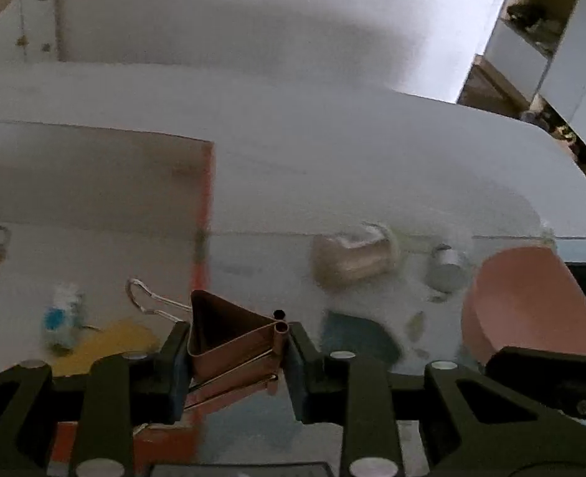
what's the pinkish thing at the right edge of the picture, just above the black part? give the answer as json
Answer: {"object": "a smooth pinkish rounded object, partly cut off by the edge of the picture"}
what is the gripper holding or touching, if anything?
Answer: it's holding a copper-coloured binder clip between its fingers.
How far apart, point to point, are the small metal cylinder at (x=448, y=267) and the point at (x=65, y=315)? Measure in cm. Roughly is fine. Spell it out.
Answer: Thirty-two centimetres.
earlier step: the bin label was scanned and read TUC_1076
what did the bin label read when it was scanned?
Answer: the bin label read TUC_1076.
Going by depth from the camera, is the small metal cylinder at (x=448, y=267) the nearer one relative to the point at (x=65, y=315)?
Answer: Nope.
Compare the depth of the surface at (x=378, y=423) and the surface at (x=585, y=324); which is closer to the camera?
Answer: The surface at (x=378, y=423).
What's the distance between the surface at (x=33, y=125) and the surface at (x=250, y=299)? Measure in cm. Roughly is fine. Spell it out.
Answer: Twenty-two centimetres.
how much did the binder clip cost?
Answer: can't tell from the photo
